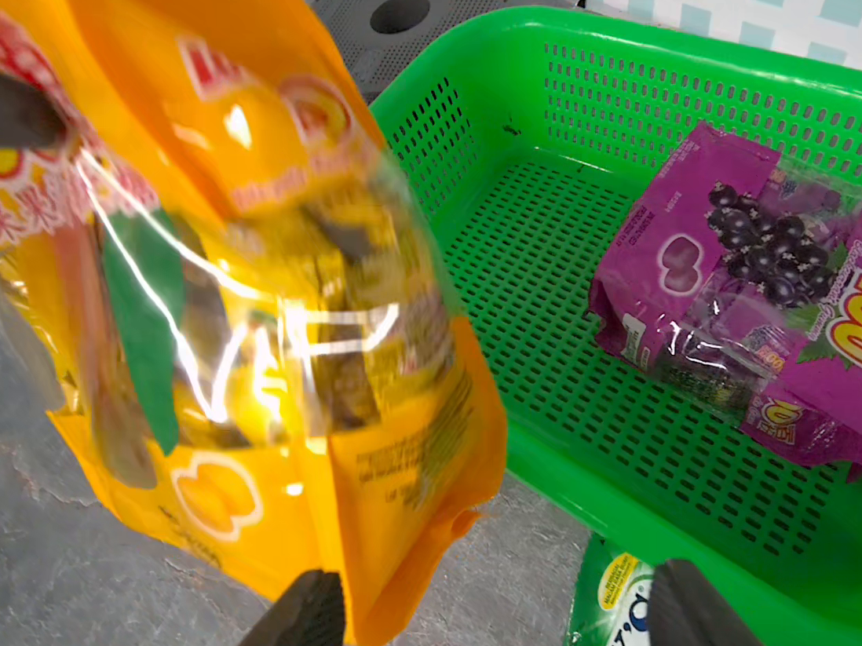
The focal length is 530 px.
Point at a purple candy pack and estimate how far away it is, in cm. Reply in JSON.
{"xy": [765, 282], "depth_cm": 27.7}
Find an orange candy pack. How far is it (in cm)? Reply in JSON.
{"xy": [279, 416], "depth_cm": 11.4}
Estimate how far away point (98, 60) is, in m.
0.086
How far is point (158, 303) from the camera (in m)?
0.113
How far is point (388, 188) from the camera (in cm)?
11.5
